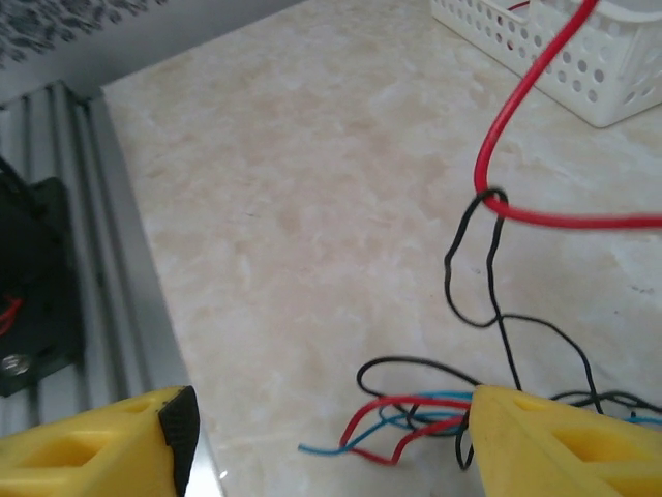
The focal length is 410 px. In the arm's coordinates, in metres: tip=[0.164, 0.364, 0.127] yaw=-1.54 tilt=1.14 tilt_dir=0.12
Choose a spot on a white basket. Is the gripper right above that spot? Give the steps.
White basket: at (605, 77)
Spot straight below the gripper: (380, 490)
Error right in the image ≈ 0.167 m
Error up in the image ≈ 0.218 m
Image right, in the arm's axes = (cos(yaw), sin(yaw)) = (cos(-1.54), sin(-1.54)) = (0.031, -1.000)
Image up, in the arm's axes = (-sin(yaw), cos(yaw)) = (1.000, 0.031)
Move = error right × image right + error up × image up = 0.167 × (0.031, -1.000) + 0.218 × (1.000, 0.031) = (0.223, -0.160) m
New position = tip + move = (0.164, 0.364) + (0.223, -0.160) = (0.387, 0.204) m
Length of the move = √(0.223² + (-0.160)²) = 0.274 m
Lined up (within 0.02 m)? 0.274 ≥ 0.02, so no
